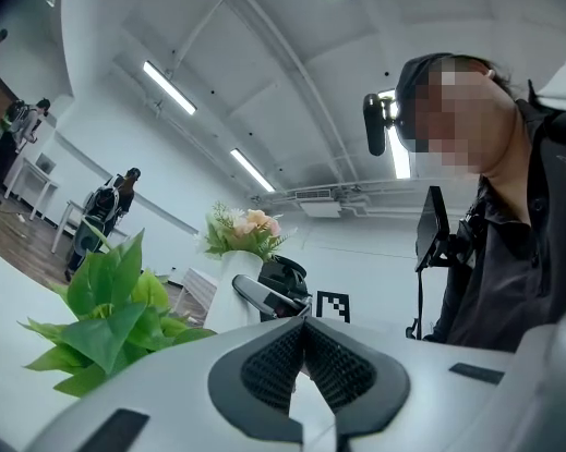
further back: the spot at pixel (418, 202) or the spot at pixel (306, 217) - The spot at pixel (306, 217)
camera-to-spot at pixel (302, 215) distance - 4.63 m
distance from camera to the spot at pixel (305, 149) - 3.16 m
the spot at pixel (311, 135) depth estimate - 2.82 m
